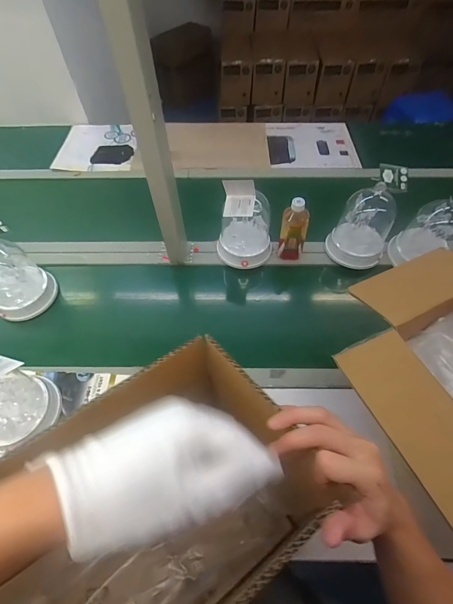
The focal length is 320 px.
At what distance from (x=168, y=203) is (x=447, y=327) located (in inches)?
25.18

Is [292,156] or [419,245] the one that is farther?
[292,156]

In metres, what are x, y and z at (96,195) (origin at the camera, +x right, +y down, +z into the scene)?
(-0.479, -0.390, 1.159)

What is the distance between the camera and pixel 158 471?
0.180m

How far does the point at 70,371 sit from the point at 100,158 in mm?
814

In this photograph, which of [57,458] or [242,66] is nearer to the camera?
[57,458]

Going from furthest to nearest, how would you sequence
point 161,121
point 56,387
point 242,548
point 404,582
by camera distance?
point 56,387
point 161,121
point 242,548
point 404,582

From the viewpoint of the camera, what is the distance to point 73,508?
0.547 ft

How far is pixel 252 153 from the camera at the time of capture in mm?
1163

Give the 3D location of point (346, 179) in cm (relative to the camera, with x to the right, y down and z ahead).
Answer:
(30.9, -31.4, 80.9)

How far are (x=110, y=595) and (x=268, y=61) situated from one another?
2.695 meters

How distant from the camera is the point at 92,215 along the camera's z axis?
1.190 m

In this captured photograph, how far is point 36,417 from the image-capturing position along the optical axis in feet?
2.045

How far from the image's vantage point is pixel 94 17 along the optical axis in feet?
3.567

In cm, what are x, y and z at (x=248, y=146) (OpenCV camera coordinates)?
(8.4, -58.3, 118.0)

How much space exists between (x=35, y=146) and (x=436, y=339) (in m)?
1.451

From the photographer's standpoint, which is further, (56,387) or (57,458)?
(56,387)

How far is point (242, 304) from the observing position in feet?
3.435

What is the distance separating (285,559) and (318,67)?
2680mm

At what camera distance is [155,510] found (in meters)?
0.175

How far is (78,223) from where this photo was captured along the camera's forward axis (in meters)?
1.188

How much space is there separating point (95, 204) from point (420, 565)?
1.261 m

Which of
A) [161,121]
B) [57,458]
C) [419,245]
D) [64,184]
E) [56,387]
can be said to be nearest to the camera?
[57,458]
